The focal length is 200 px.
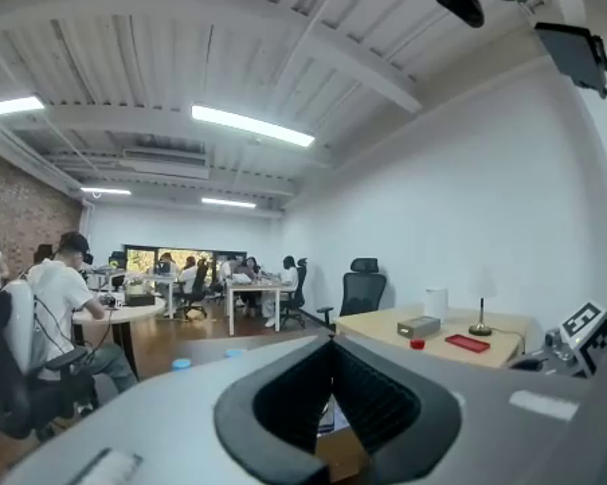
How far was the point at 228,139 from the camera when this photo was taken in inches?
96.26

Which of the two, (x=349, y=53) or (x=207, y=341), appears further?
(x=349, y=53)

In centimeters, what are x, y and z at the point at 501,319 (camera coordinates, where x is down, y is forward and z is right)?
(51.8, 90.3, 126.1)

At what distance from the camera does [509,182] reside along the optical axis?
37.86 inches

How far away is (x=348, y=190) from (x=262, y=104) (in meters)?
1.576

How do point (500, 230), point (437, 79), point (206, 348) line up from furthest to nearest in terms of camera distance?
point (437, 79), point (500, 230), point (206, 348)

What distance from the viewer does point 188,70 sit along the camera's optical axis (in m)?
1.563

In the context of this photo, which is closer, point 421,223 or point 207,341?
point 207,341

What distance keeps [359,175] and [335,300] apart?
6.090 feet

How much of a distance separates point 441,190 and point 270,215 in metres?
4.150

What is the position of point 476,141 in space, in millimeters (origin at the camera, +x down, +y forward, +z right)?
(-818, 1166, 1356)

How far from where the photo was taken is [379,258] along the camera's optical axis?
7.227ft

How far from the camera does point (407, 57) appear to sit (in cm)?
126.0

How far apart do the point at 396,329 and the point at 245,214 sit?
4.739 m

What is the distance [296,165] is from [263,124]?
2.149 metres

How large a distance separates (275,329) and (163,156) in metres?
3.349

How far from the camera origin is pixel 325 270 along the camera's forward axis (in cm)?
324.1

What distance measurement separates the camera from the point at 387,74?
4.344ft

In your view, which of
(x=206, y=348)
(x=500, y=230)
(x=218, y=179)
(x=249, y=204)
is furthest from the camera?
(x=249, y=204)

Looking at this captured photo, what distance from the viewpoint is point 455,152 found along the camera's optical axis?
1.341 meters

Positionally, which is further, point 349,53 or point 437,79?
point 437,79

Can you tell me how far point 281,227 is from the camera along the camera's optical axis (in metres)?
5.138

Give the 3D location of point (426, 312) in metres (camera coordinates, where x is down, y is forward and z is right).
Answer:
(0.450, 1.095, 0.761)
